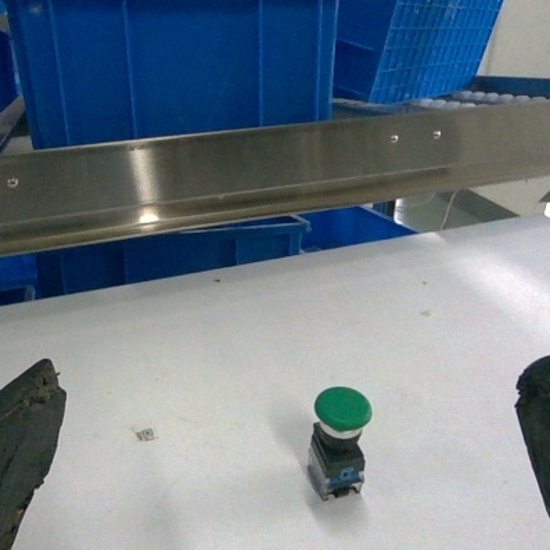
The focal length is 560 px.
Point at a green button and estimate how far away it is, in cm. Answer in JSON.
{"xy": [342, 407], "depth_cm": 36.3}
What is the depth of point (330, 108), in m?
0.617
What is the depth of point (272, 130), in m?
0.567
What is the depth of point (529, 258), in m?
0.692
